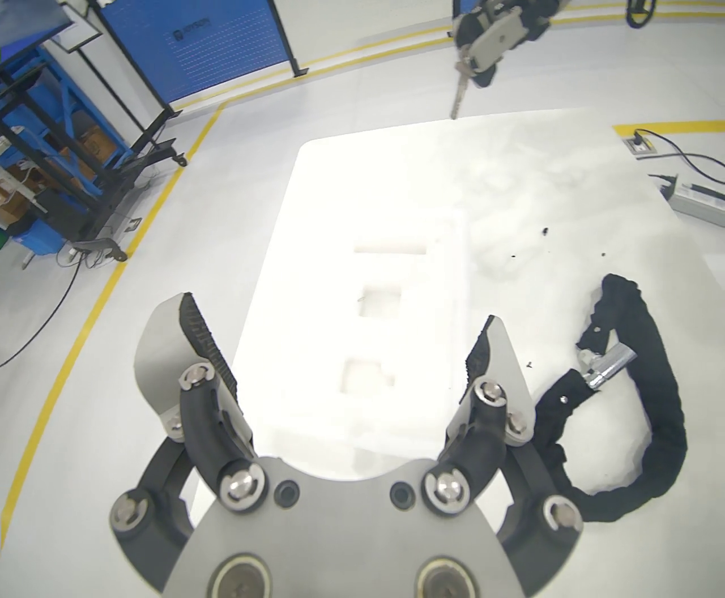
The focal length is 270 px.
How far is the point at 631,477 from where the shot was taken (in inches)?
8.30

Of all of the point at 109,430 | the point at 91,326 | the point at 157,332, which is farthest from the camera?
the point at 91,326

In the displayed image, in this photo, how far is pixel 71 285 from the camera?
5.608 ft

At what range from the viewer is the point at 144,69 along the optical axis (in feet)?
8.552

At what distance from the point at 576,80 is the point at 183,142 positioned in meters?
3.094

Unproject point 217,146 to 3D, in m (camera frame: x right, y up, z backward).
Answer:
(-1.079, 1.314, -2.195)

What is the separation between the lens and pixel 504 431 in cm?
7.4

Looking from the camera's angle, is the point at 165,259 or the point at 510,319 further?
the point at 165,259

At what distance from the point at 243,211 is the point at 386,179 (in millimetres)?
1347

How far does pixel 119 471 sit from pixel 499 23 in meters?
1.468

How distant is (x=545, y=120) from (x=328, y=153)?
0.423 m

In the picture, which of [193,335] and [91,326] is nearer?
[193,335]

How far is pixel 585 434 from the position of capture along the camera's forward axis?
0.237 m

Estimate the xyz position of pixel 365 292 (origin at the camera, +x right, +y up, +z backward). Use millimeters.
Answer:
(23, 15, -342)

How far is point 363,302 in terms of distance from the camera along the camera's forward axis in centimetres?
34.0

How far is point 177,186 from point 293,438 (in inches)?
93.52

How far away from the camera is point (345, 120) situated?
1856 millimetres

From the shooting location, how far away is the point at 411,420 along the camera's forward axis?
0.793 ft

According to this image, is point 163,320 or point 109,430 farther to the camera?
point 109,430

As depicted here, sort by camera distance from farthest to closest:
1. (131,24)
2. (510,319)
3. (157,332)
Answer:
1. (131,24)
2. (510,319)
3. (157,332)

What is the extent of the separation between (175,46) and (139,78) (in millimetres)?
602

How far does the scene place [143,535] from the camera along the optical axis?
0.194 feet

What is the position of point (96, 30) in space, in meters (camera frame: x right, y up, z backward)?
(-1.909, 2.081, -1.749)
